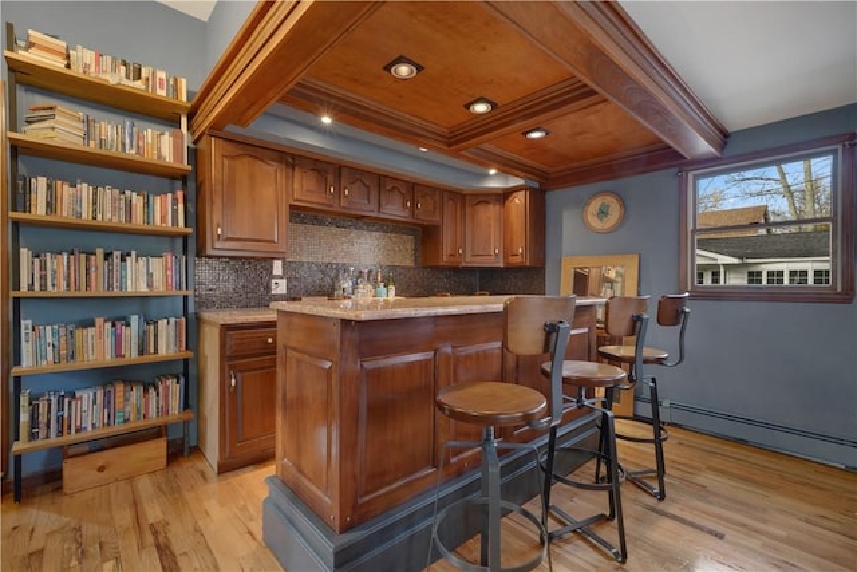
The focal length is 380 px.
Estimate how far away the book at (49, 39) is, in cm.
207.6
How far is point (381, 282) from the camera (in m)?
3.958
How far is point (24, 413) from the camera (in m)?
2.053
